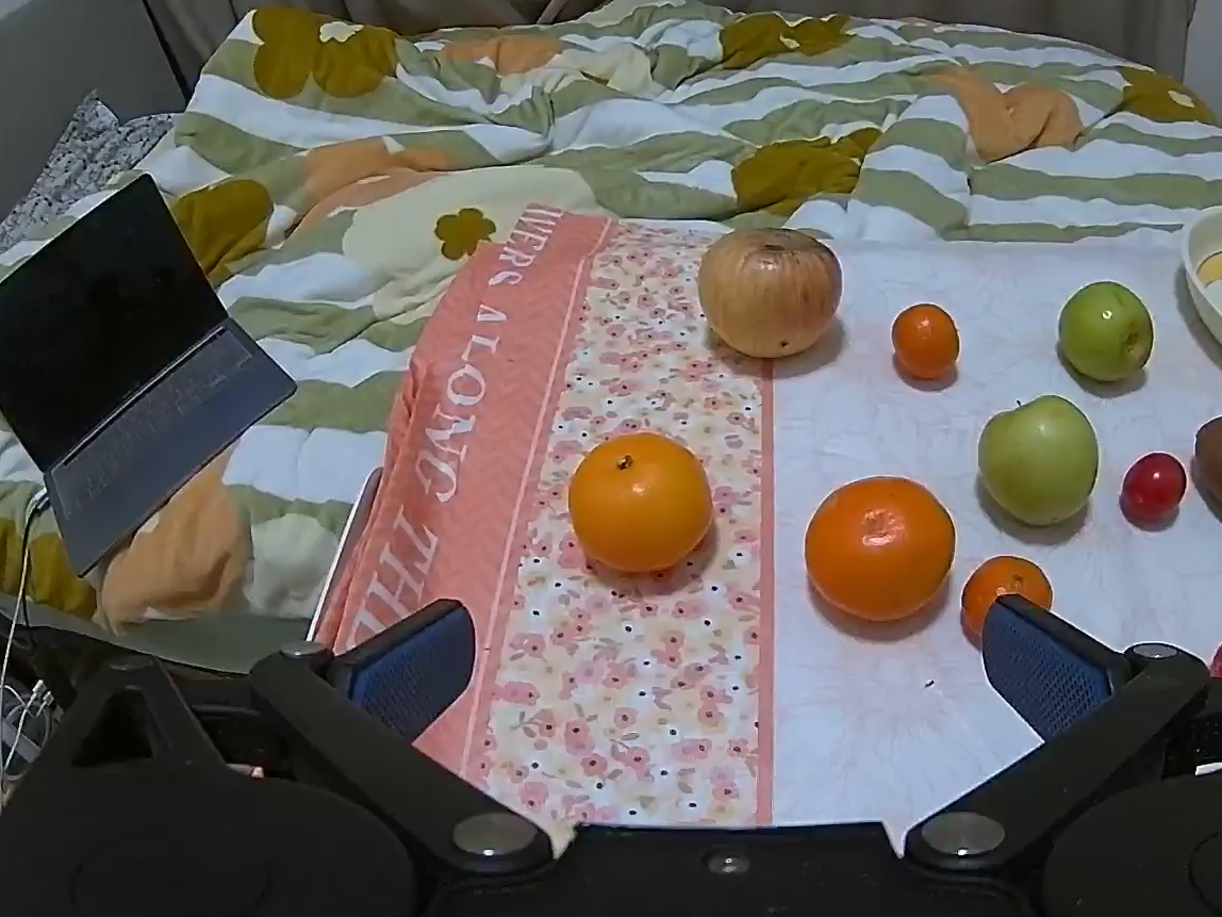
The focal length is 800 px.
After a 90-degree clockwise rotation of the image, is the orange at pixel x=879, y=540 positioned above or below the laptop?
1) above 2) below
2

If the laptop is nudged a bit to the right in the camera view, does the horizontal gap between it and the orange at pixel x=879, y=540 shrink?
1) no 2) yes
2

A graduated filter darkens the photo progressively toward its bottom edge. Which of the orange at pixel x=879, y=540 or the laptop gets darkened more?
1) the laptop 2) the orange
2

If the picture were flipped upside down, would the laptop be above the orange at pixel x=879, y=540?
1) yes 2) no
2

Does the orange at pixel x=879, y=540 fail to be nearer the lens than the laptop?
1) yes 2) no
2

